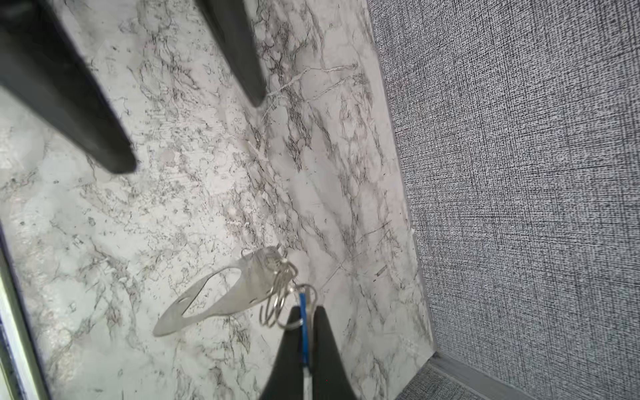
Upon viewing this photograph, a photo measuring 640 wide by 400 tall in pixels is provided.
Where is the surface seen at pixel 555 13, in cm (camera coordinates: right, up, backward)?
(41.3, 28.0, -37.5)

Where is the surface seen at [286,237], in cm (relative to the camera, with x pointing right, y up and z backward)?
(-4.5, -8.1, -42.3)

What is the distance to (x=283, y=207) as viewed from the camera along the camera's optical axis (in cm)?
42.4

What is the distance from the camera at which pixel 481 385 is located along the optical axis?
57.9cm

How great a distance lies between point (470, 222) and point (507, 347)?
28.9cm

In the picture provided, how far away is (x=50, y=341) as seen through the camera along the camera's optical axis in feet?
0.841

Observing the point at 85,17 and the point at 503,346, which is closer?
the point at 85,17

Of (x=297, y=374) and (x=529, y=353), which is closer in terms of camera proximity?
(x=297, y=374)

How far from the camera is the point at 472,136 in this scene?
0.509 m

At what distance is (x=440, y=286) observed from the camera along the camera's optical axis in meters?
0.638

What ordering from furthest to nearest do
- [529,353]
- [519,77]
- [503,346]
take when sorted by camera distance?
[503,346] > [529,353] > [519,77]

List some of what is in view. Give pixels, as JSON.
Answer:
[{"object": "thin metal rings", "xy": [277, 301]}]

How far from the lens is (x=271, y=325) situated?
395 mm

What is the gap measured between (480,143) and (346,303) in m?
0.447

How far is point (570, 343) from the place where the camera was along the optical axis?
44.3 cm

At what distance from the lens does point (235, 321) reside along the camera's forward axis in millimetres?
363

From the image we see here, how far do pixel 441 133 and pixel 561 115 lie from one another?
20.1cm

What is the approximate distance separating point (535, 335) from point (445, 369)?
0.872ft
